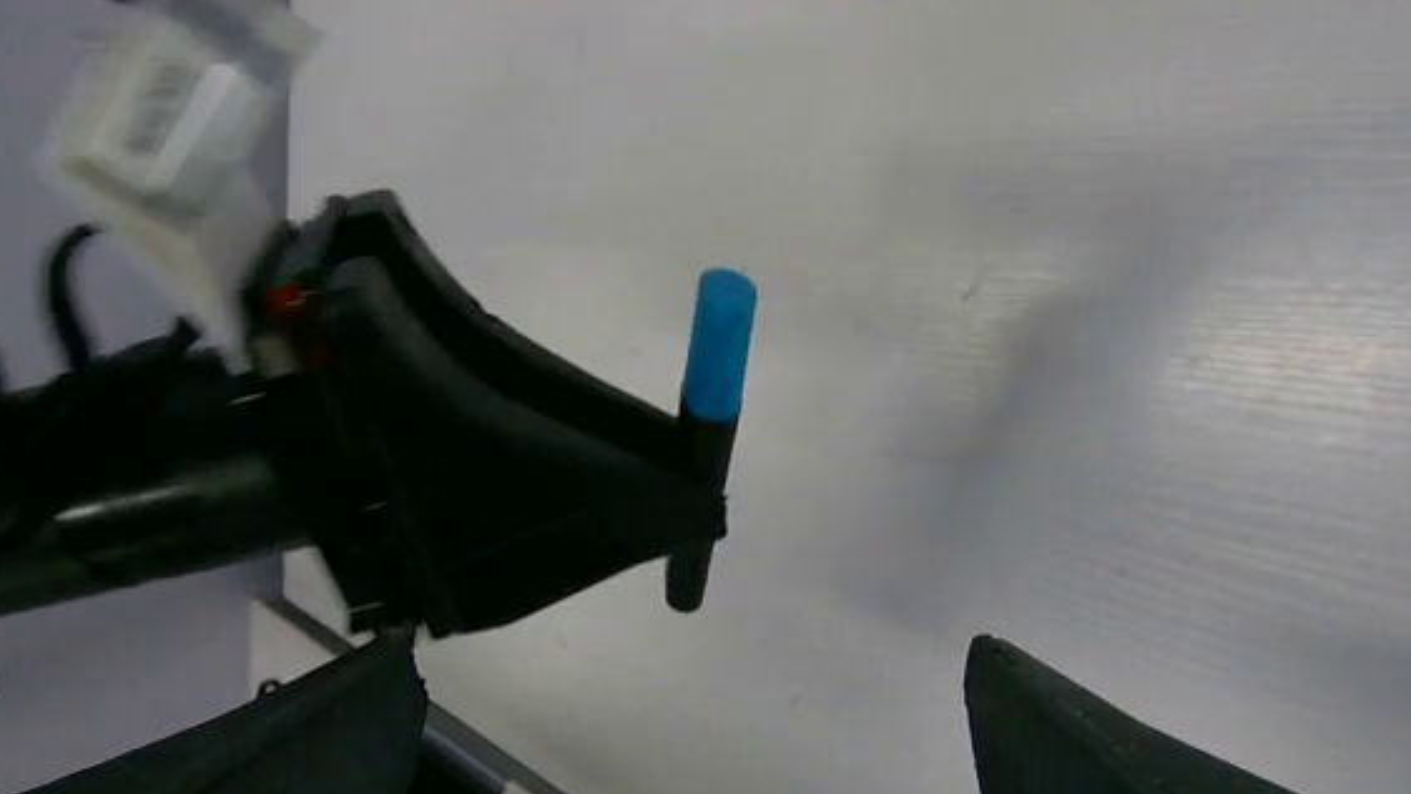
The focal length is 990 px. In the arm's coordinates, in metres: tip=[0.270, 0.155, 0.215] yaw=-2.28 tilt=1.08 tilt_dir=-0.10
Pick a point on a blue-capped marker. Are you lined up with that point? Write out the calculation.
Blue-capped marker: at (726, 297)
Where the gripper would land if lowered vertically: (1210, 569)
Error right in the picture ≈ -0.085 m
Error up in the picture ≈ 0.075 m
Picture right, in the arm's axes = (cos(yaw), sin(yaw)) = (cos(-2.28), sin(-2.28)) = (-0.651, -0.759)
Picture up, in the arm's axes = (-sin(yaw), cos(yaw)) = (0.759, -0.651)
Move = error right × picture right + error up × picture up = -0.085 × (-0.651, -0.759) + 0.075 × (0.759, -0.651) = (0.112, 0.016) m
Target = tip + move = (0.270, 0.155) + (0.112, 0.016) = (0.382, 0.171) m
Distance to move = √(0.112² + 0.016²) = 0.113 m
Lined up (within 0.02 m)? 0.113 ≥ 0.02, so no
